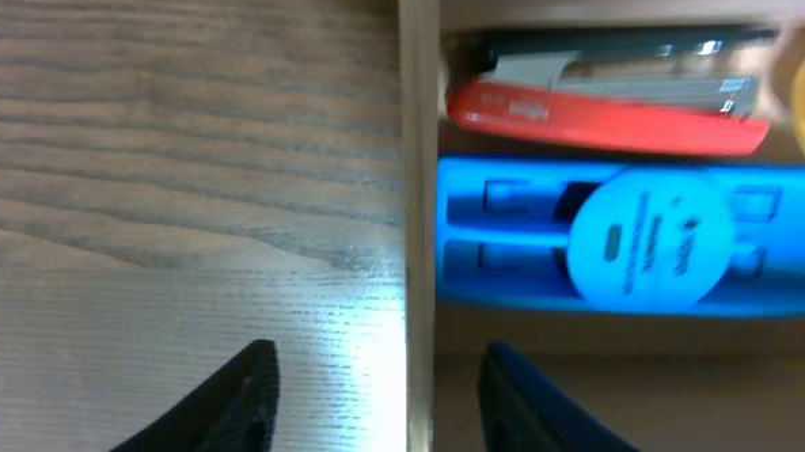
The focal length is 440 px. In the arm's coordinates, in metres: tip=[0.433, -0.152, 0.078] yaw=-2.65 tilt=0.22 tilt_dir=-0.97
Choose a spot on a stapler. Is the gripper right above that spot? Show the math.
Stapler: at (678, 113)
Spot straight below the gripper: (378, 241)
Offset right in the picture ≈ 0.095 m
Offset up in the picture ≈ 0.052 m
Picture right, in the arm's axes = (cos(yaw), sin(yaw)) = (cos(-2.65), sin(-2.65)) = (-0.882, -0.472)
Picture up, in the arm's axes = (-sin(yaw), cos(yaw)) = (0.472, -0.882)
Move = offset right * picture right + offset up * picture up = 0.095 * (-0.882, -0.472) + 0.052 * (0.472, -0.882) = (-0.059, -0.091) m
New position = tip + move = (0.433, -0.152) + (-0.059, -0.091) = (0.374, -0.243) m
Length of the move = sqrt((-0.059)^2 + (-0.091)^2) = 0.108 m
Lined up (within 0.02 m)? 0.108 >= 0.02, so no
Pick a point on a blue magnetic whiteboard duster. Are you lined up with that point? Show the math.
Blue magnetic whiteboard duster: at (572, 235)
Spot straight below the gripper: (378, 241)
Offset right in the picture ≈ 0.064 m
Offset up in the picture ≈ 0.012 m
Picture right, in the arm's axes = (cos(yaw), sin(yaw)) = (cos(-2.65), sin(-2.65)) = (-0.882, -0.472)
Picture up, in the arm's axes = (-sin(yaw), cos(yaw)) = (0.472, -0.882)
Move = offset right * picture right + offset up * picture up = 0.064 * (-0.882, -0.472) + 0.012 * (0.472, -0.882) = (-0.051, -0.041) m
New position = tip + move = (0.433, -0.152) + (-0.051, -0.041) = (0.382, -0.193) m
Length of the move = sqrt((-0.051)^2 + (-0.041)^2) = 0.065 m
Lined up (within 0.02 m)? 0.065 >= 0.02, so no
